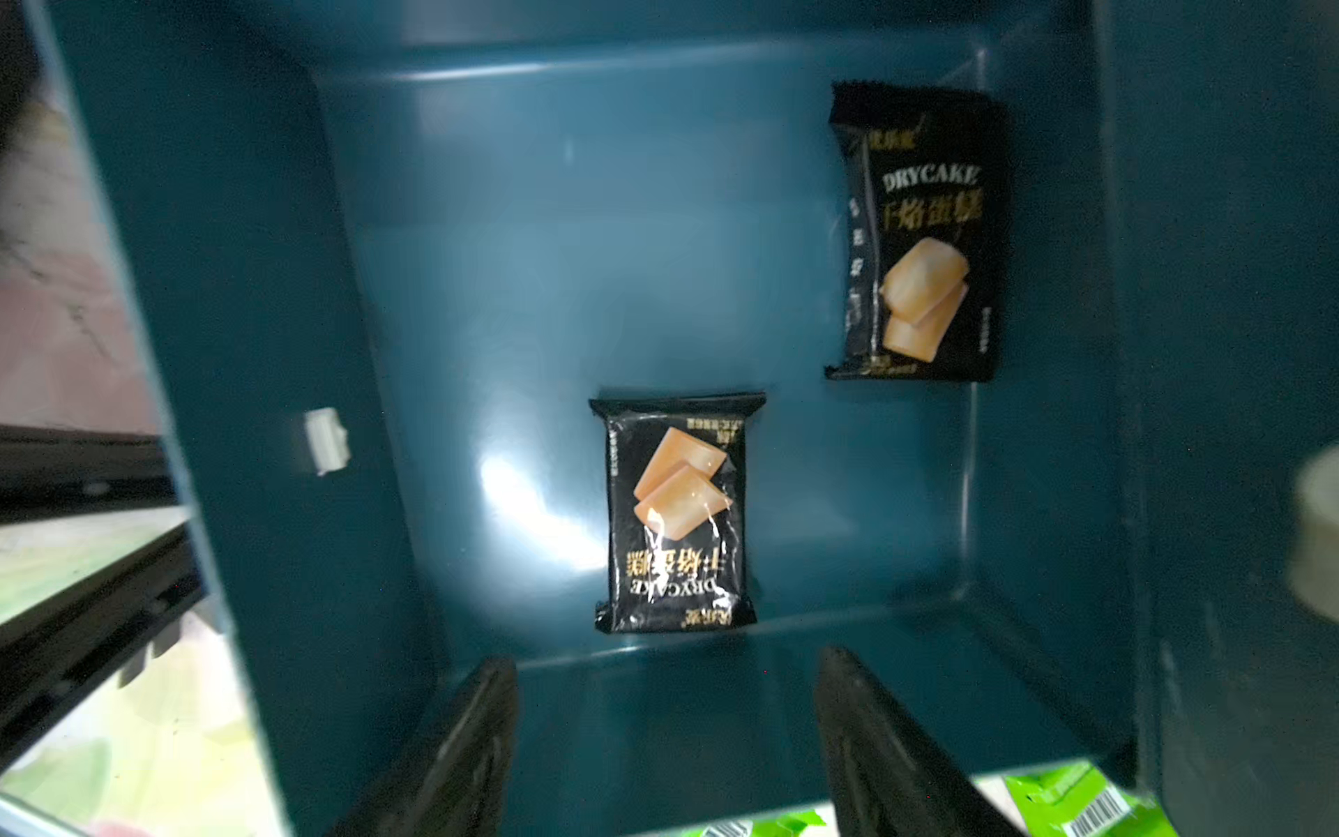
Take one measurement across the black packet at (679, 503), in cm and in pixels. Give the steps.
Physical span ≈ 6.9 cm
Opposite edges: (677, 398), (682, 630)
Apparent span = √((682 − 677)² + (630 − 398)²) = 232 px
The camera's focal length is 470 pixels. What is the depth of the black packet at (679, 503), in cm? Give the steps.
Distance from the camera = focal length × physical span / apparent span = 470 × 6.9 / 232 = 14.0 cm
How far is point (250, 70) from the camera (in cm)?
10.2
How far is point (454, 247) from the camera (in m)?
0.138
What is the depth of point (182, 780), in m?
0.160
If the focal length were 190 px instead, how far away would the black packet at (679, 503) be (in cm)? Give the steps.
Distance from the camera = focal length × physical span / apparent span = 190 × 6.9 / 232 = 5.7 cm
